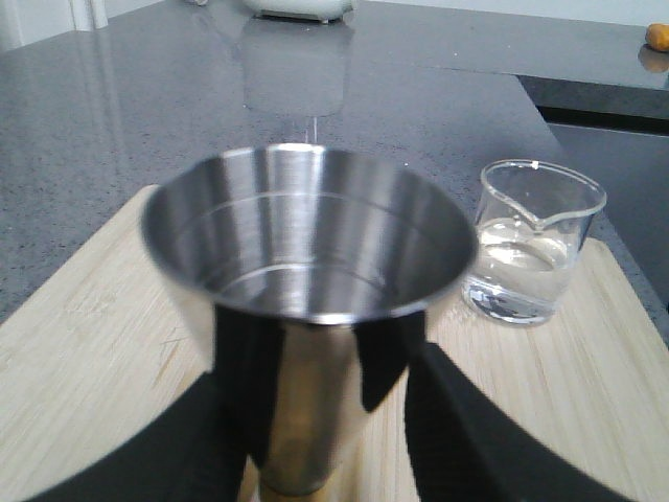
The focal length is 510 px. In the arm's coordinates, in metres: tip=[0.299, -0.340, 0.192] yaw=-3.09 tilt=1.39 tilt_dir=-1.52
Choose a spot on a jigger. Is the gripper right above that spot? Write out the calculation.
Jigger: pixel (305, 258)
Going straight down, the gripper lands at: (333, 376)
Error right in the image ≈ -0.007 m
Error up in the image ≈ 0.003 m
Image right, in the arm's axes = (cos(yaw), sin(yaw)) = (cos(-3.09), sin(-3.09)) = (-0.999, -0.052)
Image up, in the arm's axes = (-sin(yaw), cos(yaw)) = (0.052, -0.999)
Move = error right × image right + error up × image up = -0.007 × (-0.999, -0.052) + 0.003 × (0.052, -0.999) = (0.007, -0.003) m
Goal = tip + move = (0.299, -0.340) + (0.007, -0.003) = (0.306, -0.343) m
Distance to move = √(0.007² + (-0.003)²) = 0.008 m
Lined up (within 0.02 m)? 0.008 < 0.02, so yes
